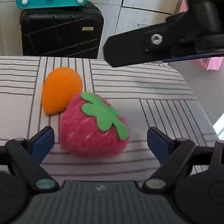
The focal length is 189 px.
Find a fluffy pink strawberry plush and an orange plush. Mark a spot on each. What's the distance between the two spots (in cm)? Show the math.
Fluffy pink strawberry plush: at (88, 129), depth: about 14.3 cm
Orange plush: at (60, 92), depth: about 17.6 cm
Offset across the image: about 4.0 cm
Depth offset = 17.6 - 14.3 = 3.3 cm
Distance = sqrt(offset across the image^2 + depth offset^2) = sqrt(4.0^2 + 3.3^2) = 5.2 cm
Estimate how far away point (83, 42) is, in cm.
78.8
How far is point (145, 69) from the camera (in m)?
0.281
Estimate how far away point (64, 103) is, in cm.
17.9
